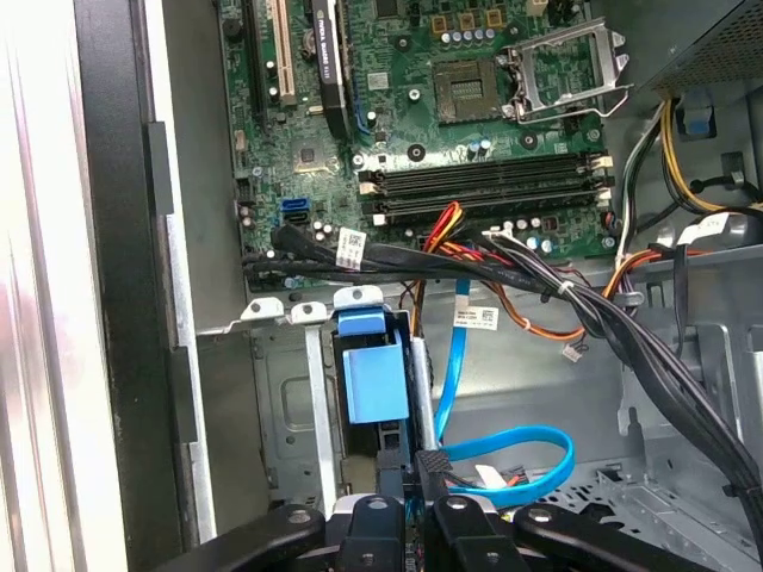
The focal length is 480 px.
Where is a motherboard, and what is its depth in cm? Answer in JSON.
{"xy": [477, 119], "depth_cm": 31.0}
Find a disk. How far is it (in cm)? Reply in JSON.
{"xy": [373, 381], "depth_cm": 16.7}
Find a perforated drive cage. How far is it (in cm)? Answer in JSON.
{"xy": [652, 510], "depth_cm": 26.3}
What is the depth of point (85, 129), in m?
0.153
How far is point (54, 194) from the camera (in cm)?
32.8
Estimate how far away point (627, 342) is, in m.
0.227
